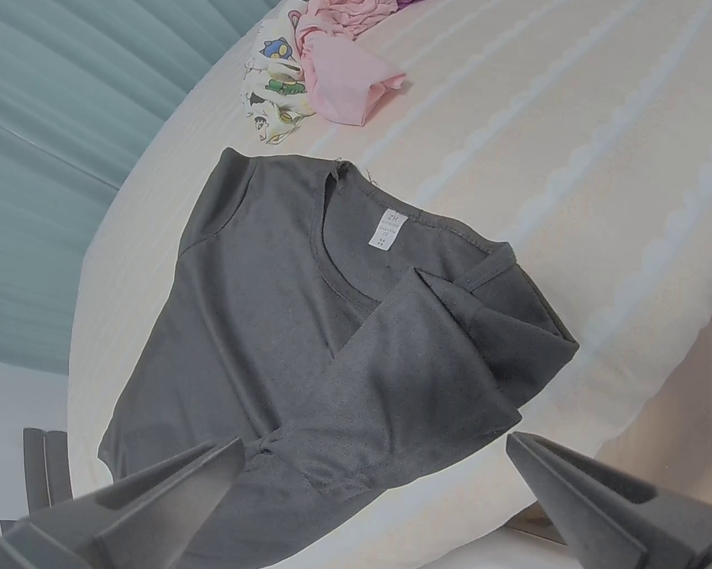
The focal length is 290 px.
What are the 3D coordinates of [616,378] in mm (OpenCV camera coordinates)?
(142, 50, 116)

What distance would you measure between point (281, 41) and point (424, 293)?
0.364m

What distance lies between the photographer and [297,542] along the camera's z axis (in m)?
0.161

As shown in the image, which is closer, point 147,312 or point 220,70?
point 147,312

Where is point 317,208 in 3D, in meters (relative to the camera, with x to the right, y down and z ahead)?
(-0.035, -0.068, 0.254)

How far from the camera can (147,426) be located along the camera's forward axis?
0.298 meters

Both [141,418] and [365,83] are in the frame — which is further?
[141,418]

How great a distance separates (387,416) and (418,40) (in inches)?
16.14

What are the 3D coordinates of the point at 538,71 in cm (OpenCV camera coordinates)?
(15.9, -19.3, 19.2)

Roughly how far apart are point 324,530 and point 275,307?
17.8 cm

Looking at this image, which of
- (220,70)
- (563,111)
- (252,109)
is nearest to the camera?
(563,111)

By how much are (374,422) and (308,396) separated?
0.060 m

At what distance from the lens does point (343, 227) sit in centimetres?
23.5

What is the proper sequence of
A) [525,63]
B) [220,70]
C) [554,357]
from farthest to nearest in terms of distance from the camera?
1. [220,70]
2. [525,63]
3. [554,357]

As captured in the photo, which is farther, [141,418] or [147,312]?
[147,312]

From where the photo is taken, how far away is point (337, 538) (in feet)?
0.508

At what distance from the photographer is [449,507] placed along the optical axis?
137 millimetres

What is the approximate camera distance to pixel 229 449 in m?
0.079

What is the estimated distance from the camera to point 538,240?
15.6cm

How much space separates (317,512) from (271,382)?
0.105 meters

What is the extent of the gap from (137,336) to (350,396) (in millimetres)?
420

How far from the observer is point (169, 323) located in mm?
326

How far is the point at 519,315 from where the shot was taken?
0.141 meters
